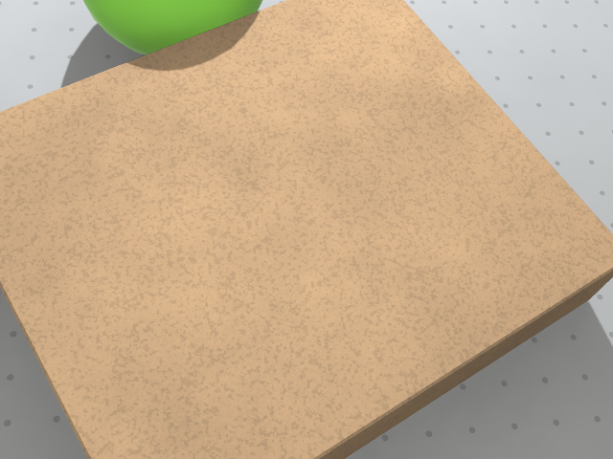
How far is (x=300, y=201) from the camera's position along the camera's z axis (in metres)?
0.261

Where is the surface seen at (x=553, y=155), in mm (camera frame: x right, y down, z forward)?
(103, -31, 329)

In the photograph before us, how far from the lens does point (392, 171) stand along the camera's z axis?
0.888 ft

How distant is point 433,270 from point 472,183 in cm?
3.8

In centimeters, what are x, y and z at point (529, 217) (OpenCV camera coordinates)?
(7.6, -0.4, 26.8)

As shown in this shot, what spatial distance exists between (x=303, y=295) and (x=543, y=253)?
8.3cm

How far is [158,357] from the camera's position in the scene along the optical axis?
22.9 cm

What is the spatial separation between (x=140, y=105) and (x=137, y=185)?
3.3 cm

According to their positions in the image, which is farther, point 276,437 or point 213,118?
point 213,118

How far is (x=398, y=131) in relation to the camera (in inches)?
11.01

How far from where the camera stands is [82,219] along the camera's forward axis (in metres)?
0.249

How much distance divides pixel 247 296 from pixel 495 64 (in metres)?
0.177

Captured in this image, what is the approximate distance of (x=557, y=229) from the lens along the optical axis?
26.7 cm

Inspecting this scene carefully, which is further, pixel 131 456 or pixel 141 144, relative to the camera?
pixel 141 144

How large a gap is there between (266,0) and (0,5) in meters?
0.115

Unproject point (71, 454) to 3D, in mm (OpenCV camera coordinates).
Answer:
(-75, 72, 249)

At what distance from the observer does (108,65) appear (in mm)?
326

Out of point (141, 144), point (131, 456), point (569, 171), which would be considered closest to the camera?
point (131, 456)

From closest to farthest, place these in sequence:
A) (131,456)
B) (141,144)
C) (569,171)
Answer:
(131,456) → (141,144) → (569,171)

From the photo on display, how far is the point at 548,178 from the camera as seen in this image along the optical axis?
27.7 centimetres

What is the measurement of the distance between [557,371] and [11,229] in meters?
0.192

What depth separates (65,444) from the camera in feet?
0.821
